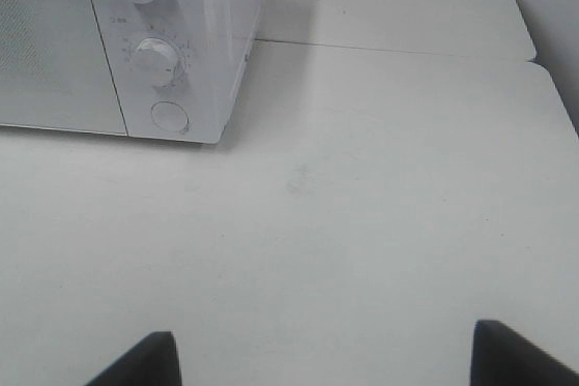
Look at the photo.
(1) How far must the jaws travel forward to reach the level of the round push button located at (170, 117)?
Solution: 0.406 meters
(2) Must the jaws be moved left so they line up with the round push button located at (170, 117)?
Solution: yes
